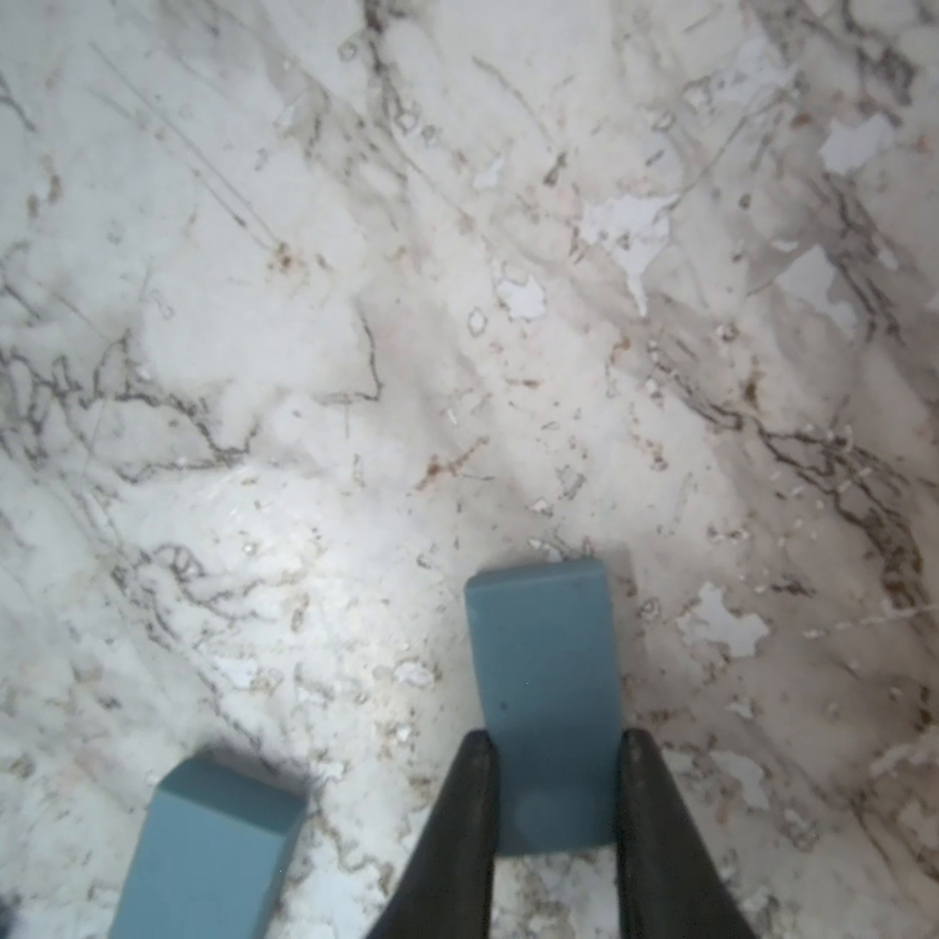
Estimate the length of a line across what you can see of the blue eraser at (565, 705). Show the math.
Physical size ≈ 2.4 cm
Endpoints: (484, 716), (620, 699)
Apparent size = √((620 - 484)² + (716 - 699)²) = 137 px
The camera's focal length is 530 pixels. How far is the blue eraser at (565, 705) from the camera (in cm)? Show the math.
Distance = focal length · physical size / apparent size = 530 · 2.4 / 137 = 9.3 cm
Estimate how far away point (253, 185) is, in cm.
9.5
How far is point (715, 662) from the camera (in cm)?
9.8
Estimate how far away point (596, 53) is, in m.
0.09
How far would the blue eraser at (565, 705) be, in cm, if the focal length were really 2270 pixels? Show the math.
Distance = focal length · physical size / apparent size = 2270 · 2.4 / 137 = 39.8 cm
